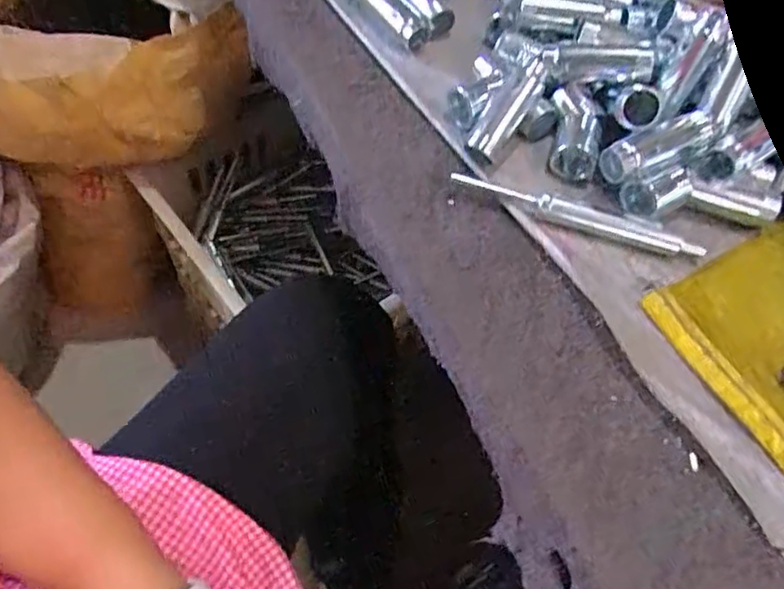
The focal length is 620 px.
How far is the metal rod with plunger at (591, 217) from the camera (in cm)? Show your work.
Endpoints: (451, 180), (707, 253)
True size ≈ 16.3 cm
Size in the image = √((707 - 451)² + (253 - 180)²) = 266 px
Distance from the camera = focal length × true size / size in the image = 620 × 16.3 / 266 = 38.0 cm
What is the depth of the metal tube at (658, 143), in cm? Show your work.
Endpoints: (600, 171), (712, 120)
True size ≈ 7.6 cm
Size in the image = √((712 - 600)² + (171 - 120)²) = 123 px
Distance from the camera = focal length × true size / size in the image = 620 × 7.6 / 123 = 38.3 cm
